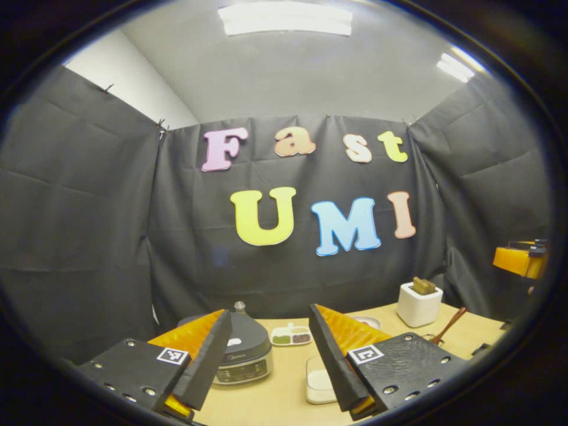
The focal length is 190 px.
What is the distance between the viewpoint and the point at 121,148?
0.776 m

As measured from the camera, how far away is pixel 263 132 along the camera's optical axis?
119.3cm

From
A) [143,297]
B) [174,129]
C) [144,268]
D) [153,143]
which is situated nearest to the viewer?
[143,297]

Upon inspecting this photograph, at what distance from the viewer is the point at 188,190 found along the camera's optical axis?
1048mm

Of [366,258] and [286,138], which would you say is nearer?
[366,258]

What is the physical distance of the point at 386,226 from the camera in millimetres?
1005

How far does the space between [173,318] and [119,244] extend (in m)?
0.603

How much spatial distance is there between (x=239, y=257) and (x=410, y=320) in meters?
0.880

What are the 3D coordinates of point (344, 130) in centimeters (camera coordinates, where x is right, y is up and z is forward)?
(44.7, 67.8, 120.9)

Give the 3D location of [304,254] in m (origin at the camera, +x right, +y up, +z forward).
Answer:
(0.109, -0.248, 0.965)

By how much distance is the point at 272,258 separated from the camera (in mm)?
957

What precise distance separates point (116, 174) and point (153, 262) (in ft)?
2.099

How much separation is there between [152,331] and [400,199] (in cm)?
180.1

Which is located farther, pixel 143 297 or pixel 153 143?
pixel 153 143

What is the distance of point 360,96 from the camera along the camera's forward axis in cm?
231.2

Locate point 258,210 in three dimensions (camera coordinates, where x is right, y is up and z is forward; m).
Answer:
(-0.139, 0.013, 1.017)

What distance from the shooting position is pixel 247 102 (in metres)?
2.638

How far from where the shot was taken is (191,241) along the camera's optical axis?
95.7 cm

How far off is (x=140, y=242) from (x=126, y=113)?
101.5cm

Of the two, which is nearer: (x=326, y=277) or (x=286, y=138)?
(x=326, y=277)

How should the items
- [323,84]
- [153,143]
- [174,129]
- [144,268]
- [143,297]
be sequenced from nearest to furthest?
[143,297]
[144,268]
[153,143]
[174,129]
[323,84]

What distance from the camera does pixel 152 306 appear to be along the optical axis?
0.834 m

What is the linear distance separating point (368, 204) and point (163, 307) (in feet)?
4.731
